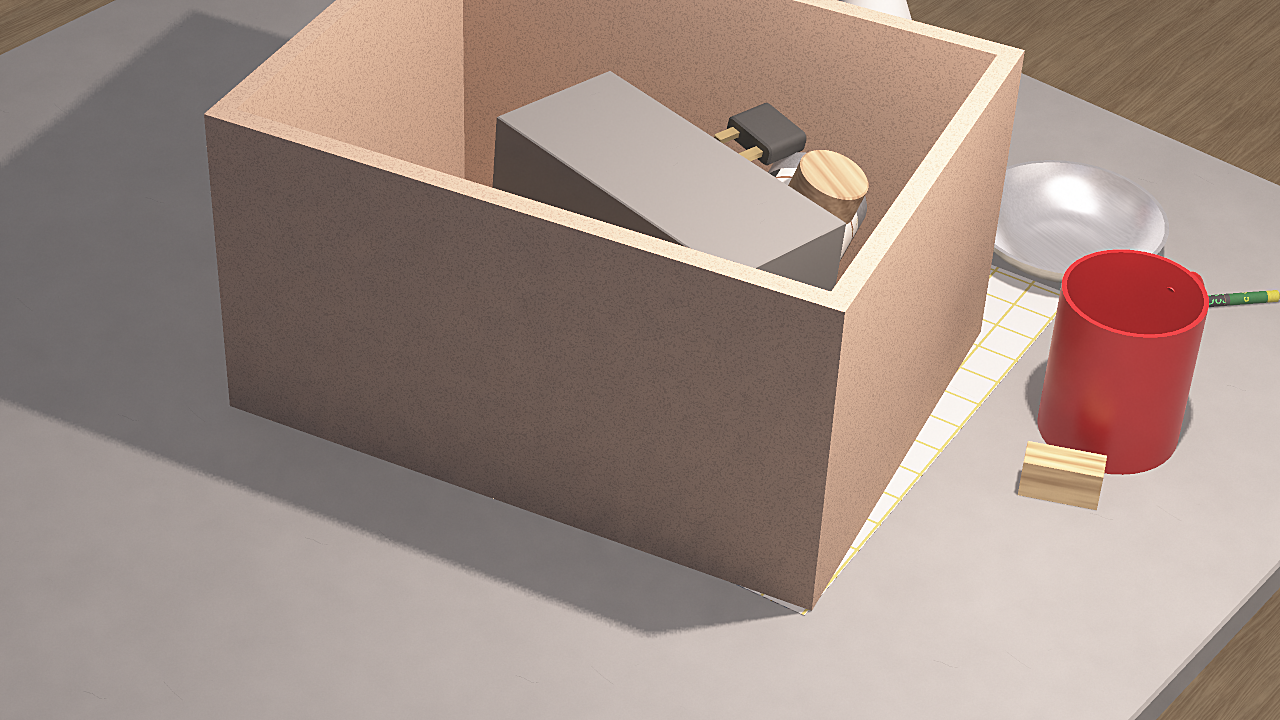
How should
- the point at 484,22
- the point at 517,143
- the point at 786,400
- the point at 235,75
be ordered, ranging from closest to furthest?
the point at 786,400 → the point at 517,143 → the point at 484,22 → the point at 235,75

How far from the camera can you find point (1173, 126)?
320.3cm

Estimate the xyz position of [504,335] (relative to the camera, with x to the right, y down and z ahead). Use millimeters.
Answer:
(-78, -14, 1414)

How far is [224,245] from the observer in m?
1.47

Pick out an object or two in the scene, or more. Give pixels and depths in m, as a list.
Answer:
- box [661,180]: 1.433 m
- bowl [1073,216]: 1.747 m

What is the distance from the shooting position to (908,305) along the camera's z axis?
142.4cm

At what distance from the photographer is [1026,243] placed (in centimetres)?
172.0

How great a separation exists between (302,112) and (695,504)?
1.130ft

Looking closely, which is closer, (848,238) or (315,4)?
(848,238)

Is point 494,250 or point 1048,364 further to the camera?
point 1048,364

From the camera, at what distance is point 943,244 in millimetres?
1461

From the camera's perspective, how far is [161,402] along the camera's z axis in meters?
1.56

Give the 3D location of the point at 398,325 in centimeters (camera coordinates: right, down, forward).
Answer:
(-14.3, -2.0, 144.7)

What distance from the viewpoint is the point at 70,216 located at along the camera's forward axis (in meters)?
1.71

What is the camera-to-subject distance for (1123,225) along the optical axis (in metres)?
1.73

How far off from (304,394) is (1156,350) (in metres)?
0.52

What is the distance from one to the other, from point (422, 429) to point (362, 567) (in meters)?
0.10

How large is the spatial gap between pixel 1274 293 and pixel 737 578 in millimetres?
479
